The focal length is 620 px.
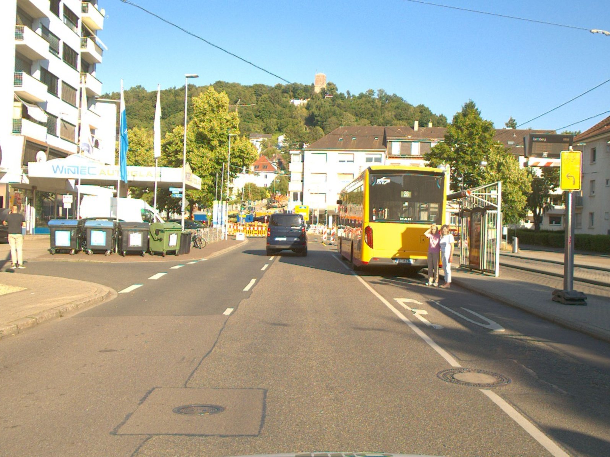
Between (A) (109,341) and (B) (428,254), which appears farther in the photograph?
(B) (428,254)

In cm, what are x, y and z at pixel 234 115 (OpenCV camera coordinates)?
(-704, -1074, 6158)

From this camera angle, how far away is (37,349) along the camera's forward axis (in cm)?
792

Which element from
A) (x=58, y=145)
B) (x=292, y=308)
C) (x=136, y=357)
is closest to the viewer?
(x=136, y=357)

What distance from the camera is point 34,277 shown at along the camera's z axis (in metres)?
17.3

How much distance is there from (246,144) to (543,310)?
51.4 meters

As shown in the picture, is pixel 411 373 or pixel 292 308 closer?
pixel 411 373

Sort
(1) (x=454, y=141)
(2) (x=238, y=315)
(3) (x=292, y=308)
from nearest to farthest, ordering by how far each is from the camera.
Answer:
1. (2) (x=238, y=315)
2. (3) (x=292, y=308)
3. (1) (x=454, y=141)

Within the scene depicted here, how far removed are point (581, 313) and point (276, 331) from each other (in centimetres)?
544

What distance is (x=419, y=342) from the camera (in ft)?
27.1

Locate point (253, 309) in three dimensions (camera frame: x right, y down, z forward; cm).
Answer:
(-95, 143, 1139)

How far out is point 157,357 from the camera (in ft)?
23.4

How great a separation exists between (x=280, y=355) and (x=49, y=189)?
39.1 m

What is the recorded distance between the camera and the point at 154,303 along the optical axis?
40.8 ft

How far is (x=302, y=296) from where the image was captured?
1352 cm

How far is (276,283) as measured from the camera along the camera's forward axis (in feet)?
53.3

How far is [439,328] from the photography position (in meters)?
9.71

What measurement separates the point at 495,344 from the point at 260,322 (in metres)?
3.64

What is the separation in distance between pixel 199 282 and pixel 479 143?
4433cm

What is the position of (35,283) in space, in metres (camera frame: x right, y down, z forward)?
(-6.58, 1.28, 15.11)

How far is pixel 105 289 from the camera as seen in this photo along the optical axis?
48.2 feet

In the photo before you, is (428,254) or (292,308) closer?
(292,308)

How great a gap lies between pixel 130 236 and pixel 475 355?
70.7 feet
